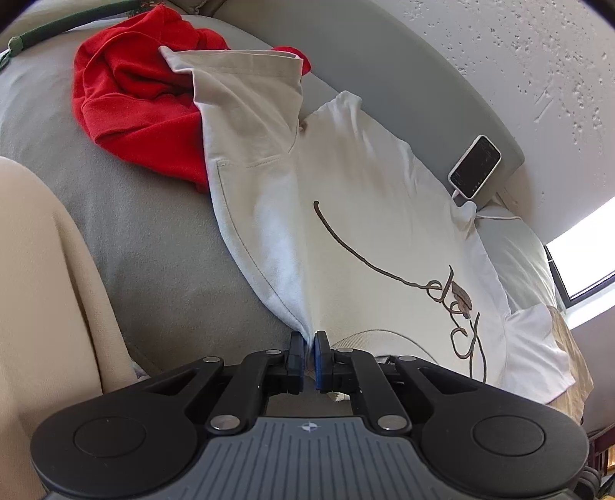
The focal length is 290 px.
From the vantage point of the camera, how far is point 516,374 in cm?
27.8

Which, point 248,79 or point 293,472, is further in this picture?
point 248,79

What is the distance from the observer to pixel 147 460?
1.63 inches

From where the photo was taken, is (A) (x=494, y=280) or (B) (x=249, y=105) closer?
(B) (x=249, y=105)

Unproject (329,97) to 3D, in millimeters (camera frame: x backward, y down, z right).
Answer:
(-476, -329, 36)

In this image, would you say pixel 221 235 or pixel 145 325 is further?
pixel 221 235

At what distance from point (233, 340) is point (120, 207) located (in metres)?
0.11

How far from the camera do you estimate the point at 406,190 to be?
1.435 feet

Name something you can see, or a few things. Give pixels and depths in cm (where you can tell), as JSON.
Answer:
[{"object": "grey sofa seat", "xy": [162, 250], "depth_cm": 14.8}, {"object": "phone", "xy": [476, 167], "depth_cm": 56.3}, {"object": "beige armrest", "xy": [42, 289]}, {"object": "red garment", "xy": [131, 104], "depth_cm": 14.3}, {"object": "cream-white T-shirt", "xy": [365, 215], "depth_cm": 29.8}]

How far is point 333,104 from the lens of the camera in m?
0.44

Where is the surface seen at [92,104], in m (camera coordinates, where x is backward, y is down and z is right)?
(-0.120, -0.107, -0.142)

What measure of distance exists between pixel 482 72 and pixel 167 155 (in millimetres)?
812

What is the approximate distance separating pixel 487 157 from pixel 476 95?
16.1cm

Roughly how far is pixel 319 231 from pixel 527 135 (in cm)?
79.1

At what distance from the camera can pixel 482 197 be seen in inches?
23.48

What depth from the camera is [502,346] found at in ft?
1.03

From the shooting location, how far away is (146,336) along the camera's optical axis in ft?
0.44

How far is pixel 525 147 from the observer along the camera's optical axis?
23.53 inches
